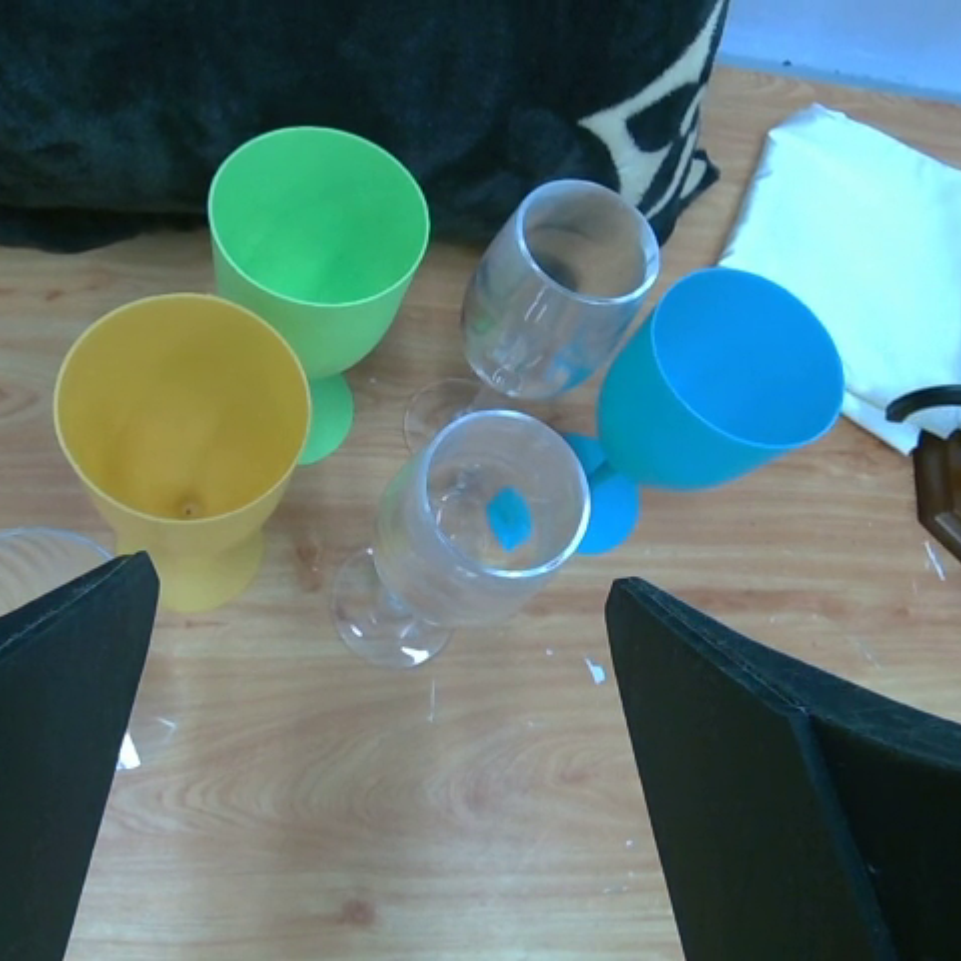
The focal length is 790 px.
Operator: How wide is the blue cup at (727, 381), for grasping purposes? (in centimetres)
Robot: 9.9 cm or so.
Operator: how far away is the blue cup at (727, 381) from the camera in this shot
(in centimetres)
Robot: Estimated at 35.4 cm.
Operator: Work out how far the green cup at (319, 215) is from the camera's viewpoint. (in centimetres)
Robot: Estimated at 34.5 cm.
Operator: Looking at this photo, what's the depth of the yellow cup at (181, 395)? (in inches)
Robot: Approximately 12.5 in.
